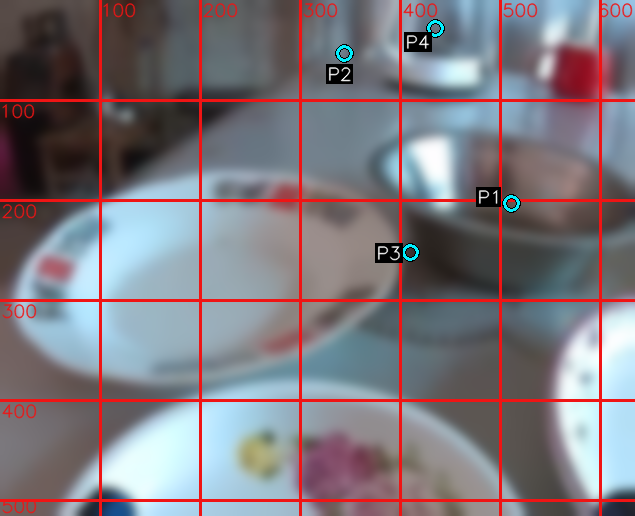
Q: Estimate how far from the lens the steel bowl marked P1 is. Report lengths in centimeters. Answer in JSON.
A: {"estimate_cm": 36.1}
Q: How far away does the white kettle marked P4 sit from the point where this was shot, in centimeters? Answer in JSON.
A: {"estimate_cm": 67.2}
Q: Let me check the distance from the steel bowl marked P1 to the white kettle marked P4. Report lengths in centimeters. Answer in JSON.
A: {"estimate_cm": 41.1}
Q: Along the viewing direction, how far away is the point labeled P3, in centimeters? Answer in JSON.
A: {"estimate_cm": 33.6}
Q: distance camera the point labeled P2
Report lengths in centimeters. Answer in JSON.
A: {"estimate_cm": 194.8}
